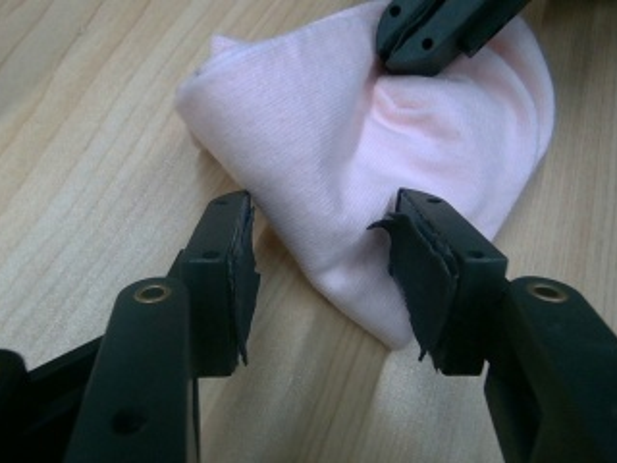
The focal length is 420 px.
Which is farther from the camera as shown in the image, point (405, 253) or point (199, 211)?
point (199, 211)

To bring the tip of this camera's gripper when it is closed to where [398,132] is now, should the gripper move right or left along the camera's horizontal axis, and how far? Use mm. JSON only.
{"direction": "right", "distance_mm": 17}

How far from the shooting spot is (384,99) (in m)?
0.112

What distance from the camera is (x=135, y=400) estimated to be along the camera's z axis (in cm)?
4.7

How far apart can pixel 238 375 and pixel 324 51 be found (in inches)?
3.09

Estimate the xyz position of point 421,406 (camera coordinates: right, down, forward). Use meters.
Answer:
(0.027, 0.042, 0.100)

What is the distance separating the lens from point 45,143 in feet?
0.387

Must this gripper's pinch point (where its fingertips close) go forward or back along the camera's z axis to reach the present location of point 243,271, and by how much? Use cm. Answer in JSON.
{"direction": "back", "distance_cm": 3.1}

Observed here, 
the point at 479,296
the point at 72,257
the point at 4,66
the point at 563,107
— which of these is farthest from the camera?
the point at 563,107

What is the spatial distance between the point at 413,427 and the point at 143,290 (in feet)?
0.230

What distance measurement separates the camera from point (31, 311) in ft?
0.317

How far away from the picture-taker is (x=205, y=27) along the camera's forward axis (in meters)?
0.150

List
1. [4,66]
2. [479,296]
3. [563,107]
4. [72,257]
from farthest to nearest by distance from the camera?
[563,107] → [4,66] → [72,257] → [479,296]

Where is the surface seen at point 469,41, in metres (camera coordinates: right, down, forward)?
(0.044, -0.052, 0.116)

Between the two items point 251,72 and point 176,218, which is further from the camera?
point 176,218

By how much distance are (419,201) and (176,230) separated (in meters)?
0.063

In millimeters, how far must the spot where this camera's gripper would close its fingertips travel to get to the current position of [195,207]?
38

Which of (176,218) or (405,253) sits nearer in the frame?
(405,253)

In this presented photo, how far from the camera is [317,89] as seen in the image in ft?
0.304

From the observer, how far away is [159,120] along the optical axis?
5.03 inches

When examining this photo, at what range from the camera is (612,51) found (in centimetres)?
17.7

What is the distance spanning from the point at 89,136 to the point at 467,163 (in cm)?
10.6

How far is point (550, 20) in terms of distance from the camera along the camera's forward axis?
18.1cm

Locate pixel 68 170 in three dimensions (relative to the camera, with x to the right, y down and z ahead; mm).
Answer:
(-68, -17, 115)

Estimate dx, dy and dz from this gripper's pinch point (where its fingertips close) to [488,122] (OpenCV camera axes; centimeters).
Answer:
(4.2, -3.1, 0.1)

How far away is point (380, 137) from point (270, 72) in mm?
34

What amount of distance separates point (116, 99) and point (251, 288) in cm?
8.4
